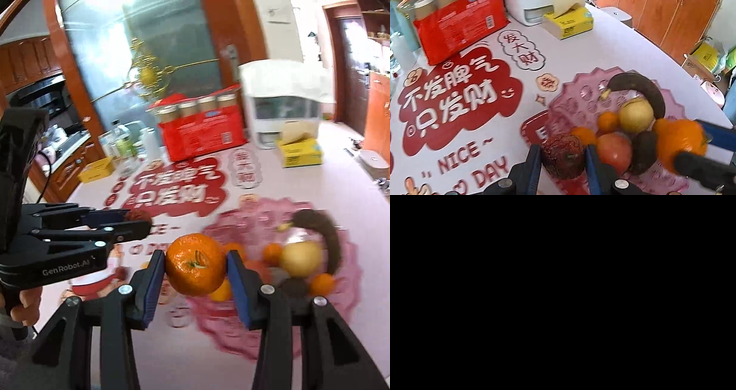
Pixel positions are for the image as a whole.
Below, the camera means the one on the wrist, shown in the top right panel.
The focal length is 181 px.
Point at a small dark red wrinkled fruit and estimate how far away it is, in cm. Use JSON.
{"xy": [561, 156], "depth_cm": 10.8}
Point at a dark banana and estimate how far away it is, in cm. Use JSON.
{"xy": [637, 83], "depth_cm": 32.5}
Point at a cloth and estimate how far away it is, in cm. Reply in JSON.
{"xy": [452, 96], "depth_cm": 37.3}
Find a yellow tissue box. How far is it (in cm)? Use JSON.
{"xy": [567, 21], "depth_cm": 49.2}
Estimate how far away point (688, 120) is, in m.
0.110
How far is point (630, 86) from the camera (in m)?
0.332
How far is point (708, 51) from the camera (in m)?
1.278
